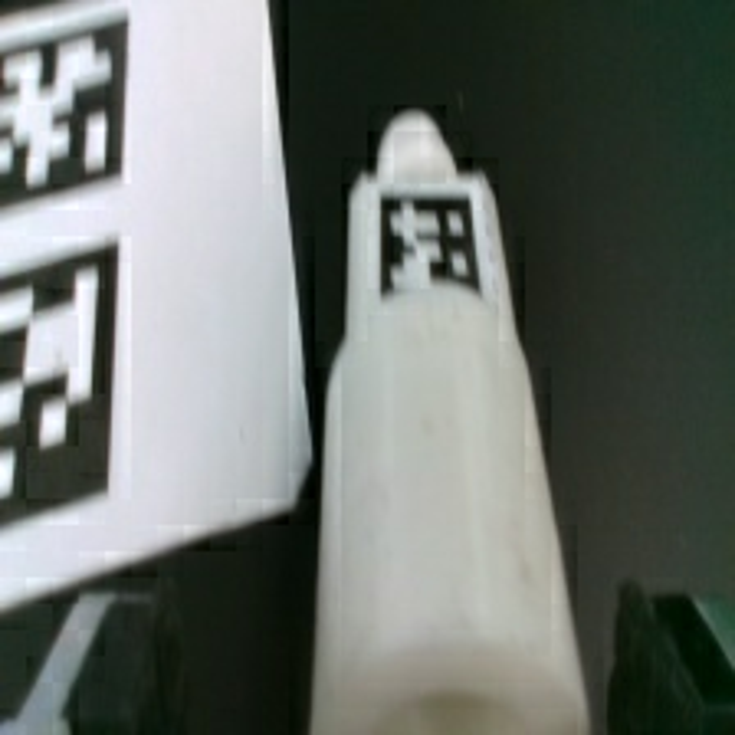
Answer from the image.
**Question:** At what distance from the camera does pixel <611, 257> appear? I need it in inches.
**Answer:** 5.8 inches

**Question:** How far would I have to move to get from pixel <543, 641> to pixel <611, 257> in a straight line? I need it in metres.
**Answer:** 0.099 metres

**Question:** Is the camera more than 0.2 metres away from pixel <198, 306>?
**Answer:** No

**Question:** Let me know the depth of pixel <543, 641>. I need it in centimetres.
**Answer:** 6.6 centimetres

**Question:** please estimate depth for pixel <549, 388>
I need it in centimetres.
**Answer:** 13.2 centimetres

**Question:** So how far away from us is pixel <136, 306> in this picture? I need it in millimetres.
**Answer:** 141 millimetres

